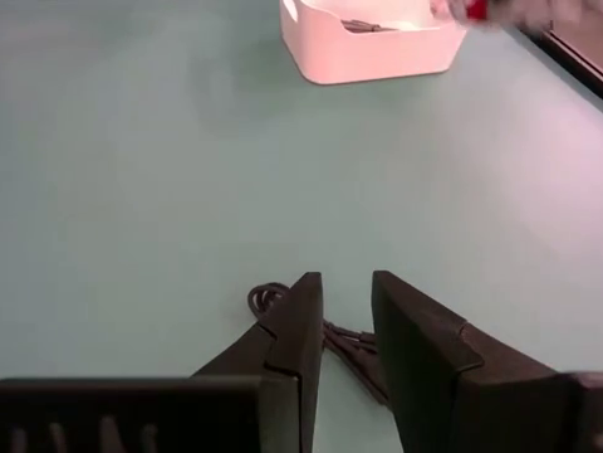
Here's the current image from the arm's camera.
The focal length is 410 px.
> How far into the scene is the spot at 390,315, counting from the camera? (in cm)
9.0 cm
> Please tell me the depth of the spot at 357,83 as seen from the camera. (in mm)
434 mm
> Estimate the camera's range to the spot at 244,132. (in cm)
37.1 cm
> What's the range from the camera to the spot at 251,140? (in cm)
36.5 cm
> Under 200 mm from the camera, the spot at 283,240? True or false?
false
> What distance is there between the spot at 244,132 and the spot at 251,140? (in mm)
13 mm
